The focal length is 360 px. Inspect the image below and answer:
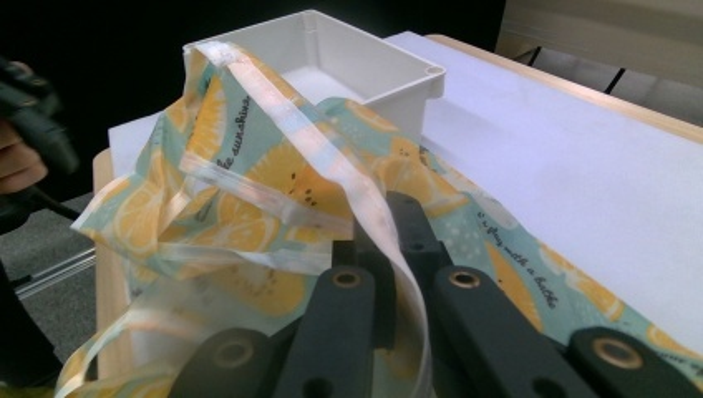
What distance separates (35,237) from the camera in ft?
3.93

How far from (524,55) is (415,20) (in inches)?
43.62

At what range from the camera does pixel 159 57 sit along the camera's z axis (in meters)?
0.83

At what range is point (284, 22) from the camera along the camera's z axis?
1.644 ft

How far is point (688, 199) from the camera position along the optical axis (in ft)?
0.94

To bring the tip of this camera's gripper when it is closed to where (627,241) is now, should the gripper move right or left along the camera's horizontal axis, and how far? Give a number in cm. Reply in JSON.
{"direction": "right", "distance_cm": 19.8}

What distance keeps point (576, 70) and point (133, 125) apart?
1.89 m

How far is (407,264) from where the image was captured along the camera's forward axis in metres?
0.08

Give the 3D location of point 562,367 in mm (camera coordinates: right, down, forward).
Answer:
(29, 23, 49)

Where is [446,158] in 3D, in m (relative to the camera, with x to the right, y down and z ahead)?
(0.097, -0.041, 0.361)

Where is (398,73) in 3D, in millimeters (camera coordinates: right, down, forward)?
(52, -135, 385)

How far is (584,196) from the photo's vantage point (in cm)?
30.4

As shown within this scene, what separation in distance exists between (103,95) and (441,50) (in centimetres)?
76.0

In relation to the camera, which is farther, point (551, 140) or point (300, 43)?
point (300, 43)

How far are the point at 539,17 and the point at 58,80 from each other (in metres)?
1.59

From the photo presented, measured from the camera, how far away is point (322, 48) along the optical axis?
1.704ft

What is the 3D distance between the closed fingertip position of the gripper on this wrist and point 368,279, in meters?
0.04

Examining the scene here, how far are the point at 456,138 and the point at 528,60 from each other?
1749 millimetres

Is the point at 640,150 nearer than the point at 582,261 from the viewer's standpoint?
No

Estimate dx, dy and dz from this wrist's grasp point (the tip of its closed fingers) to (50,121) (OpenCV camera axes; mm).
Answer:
(-188, -55, 101)

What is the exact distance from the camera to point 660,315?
0.739ft

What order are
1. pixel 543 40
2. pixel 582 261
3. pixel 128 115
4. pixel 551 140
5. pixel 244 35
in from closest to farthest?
pixel 582 261, pixel 551 140, pixel 244 35, pixel 128 115, pixel 543 40

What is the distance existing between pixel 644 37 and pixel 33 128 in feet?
5.18

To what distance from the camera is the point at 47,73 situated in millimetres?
751

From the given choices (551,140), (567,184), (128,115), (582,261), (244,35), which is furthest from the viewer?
(128,115)

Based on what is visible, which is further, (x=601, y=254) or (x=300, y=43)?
(x=300, y=43)

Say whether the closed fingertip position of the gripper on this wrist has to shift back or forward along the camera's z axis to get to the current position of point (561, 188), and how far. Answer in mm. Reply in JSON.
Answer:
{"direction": "forward", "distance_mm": 202}
